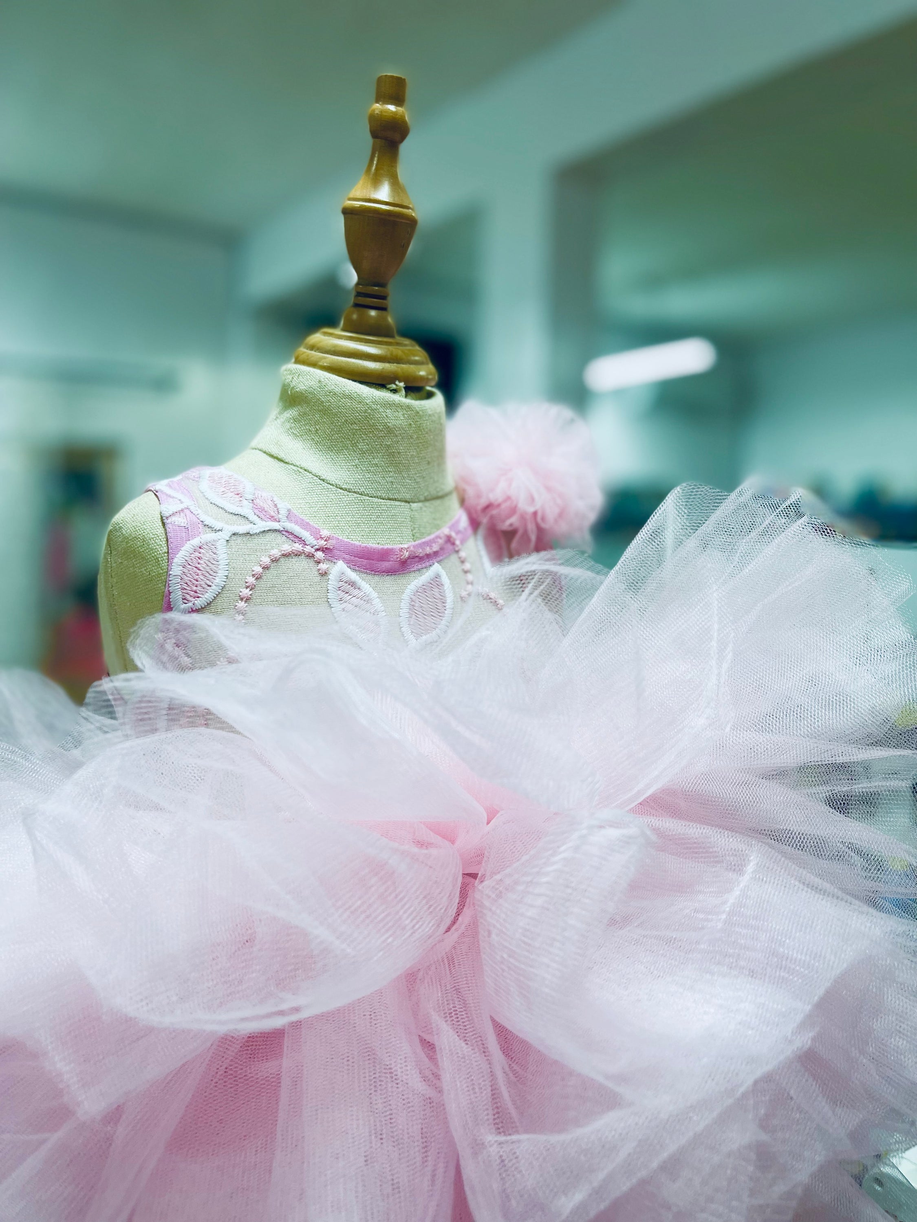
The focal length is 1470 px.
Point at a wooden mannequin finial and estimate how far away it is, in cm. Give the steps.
Position in the image: (374, 262)
Endpoints: (367, 381), (391, 76)
Apparent span = √((391 − 367)² + (381 − 76)²) = 306 px
True span ≈ 16.8 cm
Depth = focal length × true span / apparent span = 1470 × 16.8 / 306 = 80.7 cm
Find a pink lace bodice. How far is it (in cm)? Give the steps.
Position in the image: (303, 543)
Endpoints: (164, 523), (497, 601)
Apparent span = √((497 − 164)² + (601 − 523)²) = 342 px
True span ≈ 17.7 cm
Depth = focal length × true span / apparent span = 1470 × 17.7 / 342 = 76.1 cm
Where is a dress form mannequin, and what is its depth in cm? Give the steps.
Position in the image: (324, 428)
Endpoints: (114, 672), (402, 81)
Apparent span = √((402 − 114)² + (672 − 81)²) = 657 px
True span ≈ 35.5 cm
Depth = focal length × true span / apparent span = 1470 × 35.5 / 657 = 79.4 cm
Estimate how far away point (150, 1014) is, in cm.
58.3
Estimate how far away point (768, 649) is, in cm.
68.6
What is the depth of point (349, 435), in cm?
78.7
